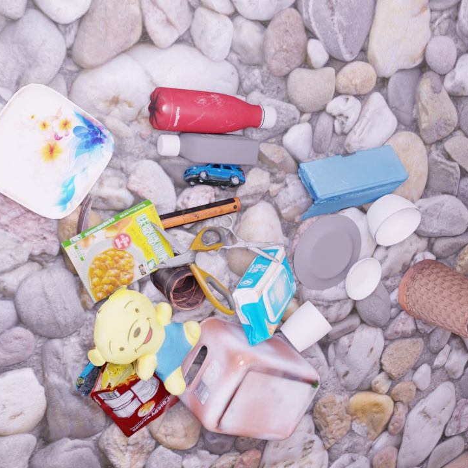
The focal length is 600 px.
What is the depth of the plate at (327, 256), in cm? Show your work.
Edge pixels: (326, 215), (326, 289)
Real span across the view ~ 16.3 cm
Apparent span = 289 - 215 = 74 px
Distance from the camera = focal length * real span / apparent span = 600 * 16.3 / 74 = 132.2 cm
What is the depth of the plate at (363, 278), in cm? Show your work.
Edge pixels: (362, 258), (362, 299)
Real span across the view ~ 9.3 cm
Apparent span = 299 - 258 = 41 px
Distance from the camera = focal length * real span / apparent span = 600 * 9.3 / 41 = 136.1 cm
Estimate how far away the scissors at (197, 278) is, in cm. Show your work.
Edge pixels: (220, 227), (220, 311)
Real span across the view ~ 15.0 cm
Apparent span = 311 - 227 = 84 px
Distance from the camera = focal length * real span / apparent span = 600 * 15.0 / 84 = 107.1 cm
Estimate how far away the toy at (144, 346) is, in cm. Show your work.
Edge pixels: (96, 313), (192, 349)
Real span across the view ~ 18.3 cm
Apparent span = sqrt((192 - 96)**2 + (349 - 313)**2) = 103 px
Distance from the camera = focal length * real span / apparent span = 600 * 18.3 / 103 = 106.6 cm
